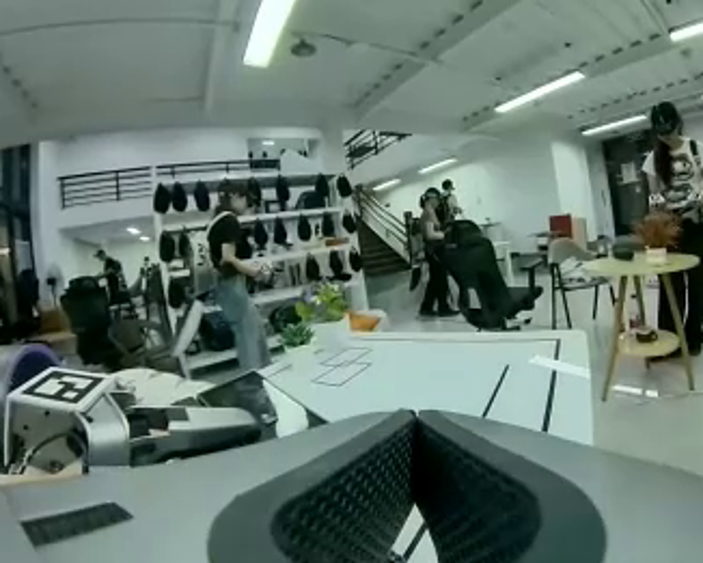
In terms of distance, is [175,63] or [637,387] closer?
[637,387]

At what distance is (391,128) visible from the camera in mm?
4425

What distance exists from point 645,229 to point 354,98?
12.748 feet

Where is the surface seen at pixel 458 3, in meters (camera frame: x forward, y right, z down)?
(2.110, 0.803, -2.368)

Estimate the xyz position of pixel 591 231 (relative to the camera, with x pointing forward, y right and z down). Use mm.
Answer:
(4374, 3891, -765)

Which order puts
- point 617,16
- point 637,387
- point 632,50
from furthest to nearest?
point 632,50 > point 617,16 > point 637,387

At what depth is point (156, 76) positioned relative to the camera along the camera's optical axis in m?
2.826

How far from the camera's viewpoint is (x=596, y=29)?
219.3 centimetres

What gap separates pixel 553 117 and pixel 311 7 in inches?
154.08

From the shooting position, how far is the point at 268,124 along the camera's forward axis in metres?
3.893

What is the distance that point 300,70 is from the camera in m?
3.160

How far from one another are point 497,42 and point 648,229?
2814mm

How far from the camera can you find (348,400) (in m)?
0.522

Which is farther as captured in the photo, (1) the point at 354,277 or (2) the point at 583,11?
(1) the point at 354,277

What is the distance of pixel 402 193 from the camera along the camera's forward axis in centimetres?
593.0

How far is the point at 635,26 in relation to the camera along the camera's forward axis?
200.8cm

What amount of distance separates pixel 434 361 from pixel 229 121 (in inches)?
161.61

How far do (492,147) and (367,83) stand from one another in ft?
7.512

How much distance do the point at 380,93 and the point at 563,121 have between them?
2977 millimetres

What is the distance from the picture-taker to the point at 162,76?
112.49 inches

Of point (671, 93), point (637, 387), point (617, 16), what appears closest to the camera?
point (637, 387)

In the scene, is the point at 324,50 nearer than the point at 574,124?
Yes

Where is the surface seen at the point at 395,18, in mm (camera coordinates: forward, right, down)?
(2353, 293, -2311)
